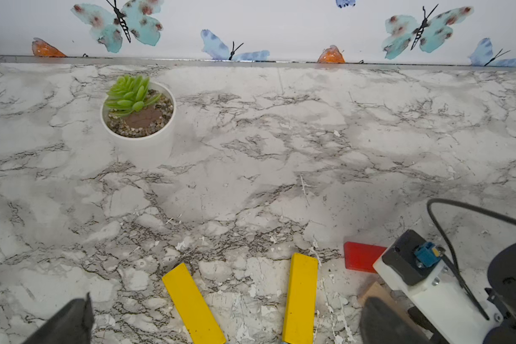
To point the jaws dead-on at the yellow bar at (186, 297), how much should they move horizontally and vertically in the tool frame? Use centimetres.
3.7 cm to the left and 19.2 cm down
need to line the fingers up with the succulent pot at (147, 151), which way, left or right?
left
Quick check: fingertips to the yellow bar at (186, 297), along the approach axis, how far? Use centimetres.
14.8 cm
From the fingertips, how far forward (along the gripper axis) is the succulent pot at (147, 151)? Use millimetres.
260 mm
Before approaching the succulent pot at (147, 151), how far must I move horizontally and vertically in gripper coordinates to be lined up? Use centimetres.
9.3 cm to the left and 7.9 cm down
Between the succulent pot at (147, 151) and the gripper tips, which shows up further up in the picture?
the succulent pot at (147, 151)
